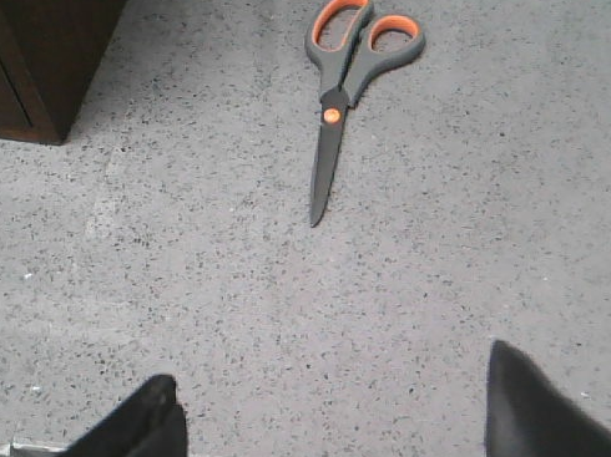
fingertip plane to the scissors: 0.325 metres
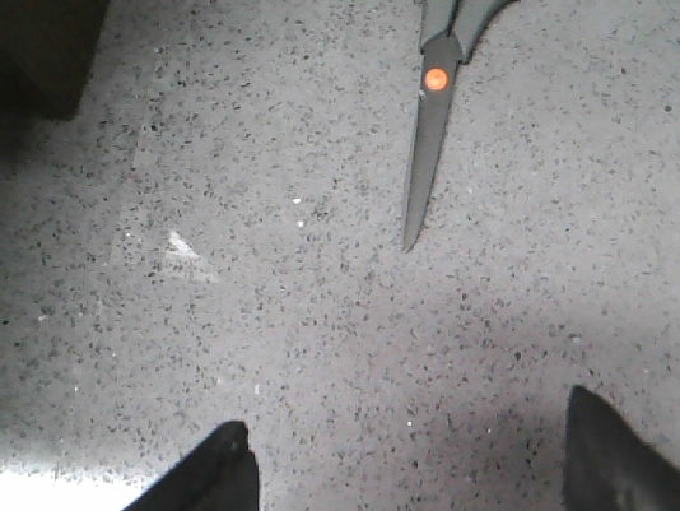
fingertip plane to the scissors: 0.217 metres
